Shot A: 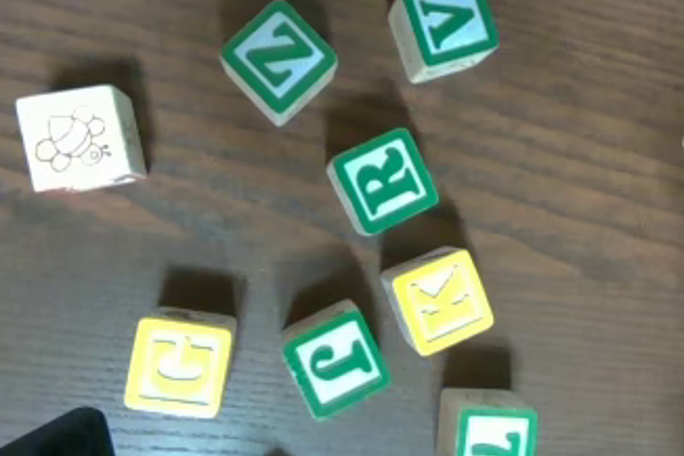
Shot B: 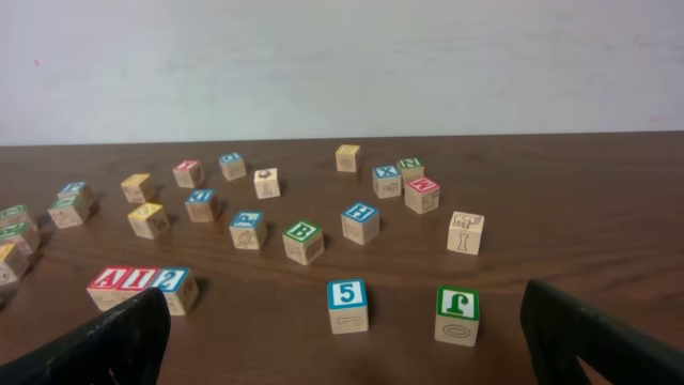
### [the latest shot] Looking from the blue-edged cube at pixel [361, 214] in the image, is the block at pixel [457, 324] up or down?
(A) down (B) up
A

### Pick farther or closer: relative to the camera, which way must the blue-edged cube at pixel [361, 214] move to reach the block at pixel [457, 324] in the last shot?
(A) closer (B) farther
A

